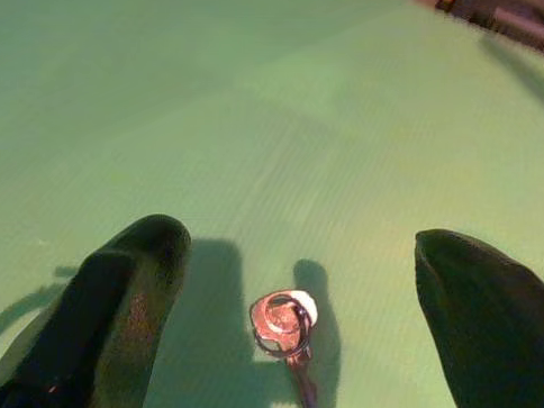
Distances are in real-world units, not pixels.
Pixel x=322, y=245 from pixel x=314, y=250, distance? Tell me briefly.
Best guess: 0.4 centimeters.
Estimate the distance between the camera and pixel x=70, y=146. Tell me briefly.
Roughly 18.3 centimeters.
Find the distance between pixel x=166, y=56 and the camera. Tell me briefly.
21.3 centimeters or so.
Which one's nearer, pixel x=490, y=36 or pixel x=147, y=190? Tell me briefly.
Looks like pixel x=147, y=190.
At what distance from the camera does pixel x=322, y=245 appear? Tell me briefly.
Close to 17.5 centimeters.
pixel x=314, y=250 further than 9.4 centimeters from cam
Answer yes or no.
Yes
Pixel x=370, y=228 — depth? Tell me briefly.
18.2 centimeters from the camera.
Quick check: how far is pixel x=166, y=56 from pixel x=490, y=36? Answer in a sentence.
The distance is about 17.3 centimeters.
